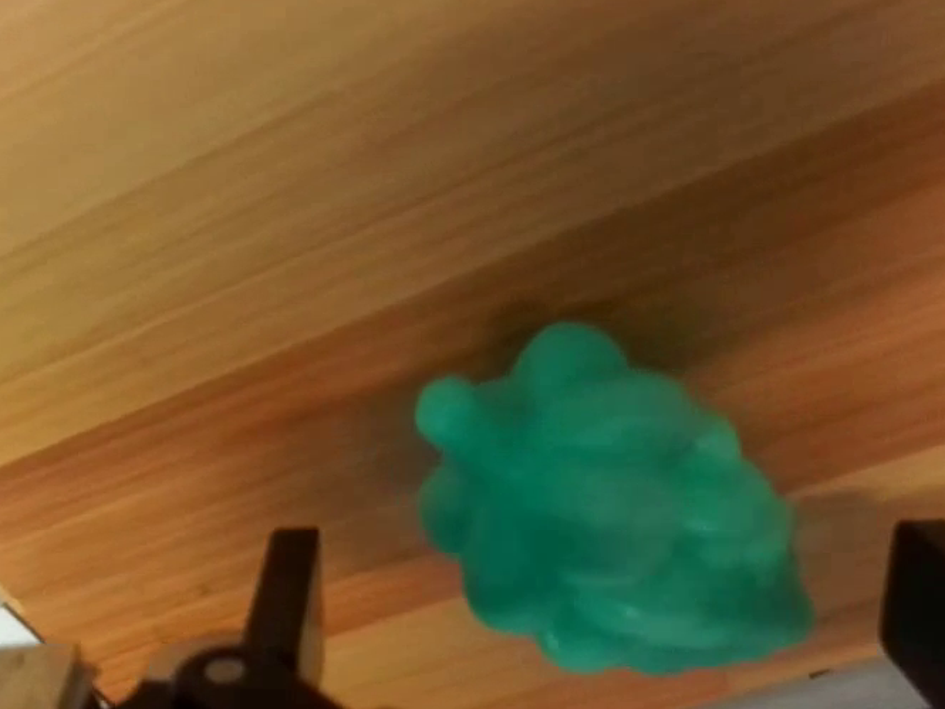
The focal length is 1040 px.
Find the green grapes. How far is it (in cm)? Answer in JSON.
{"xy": [614, 507], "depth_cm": 12.4}
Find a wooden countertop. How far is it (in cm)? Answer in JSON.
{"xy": [195, 181], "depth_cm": 13.6}
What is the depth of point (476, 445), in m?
0.128
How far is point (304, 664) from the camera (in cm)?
12.8
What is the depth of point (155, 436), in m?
0.163
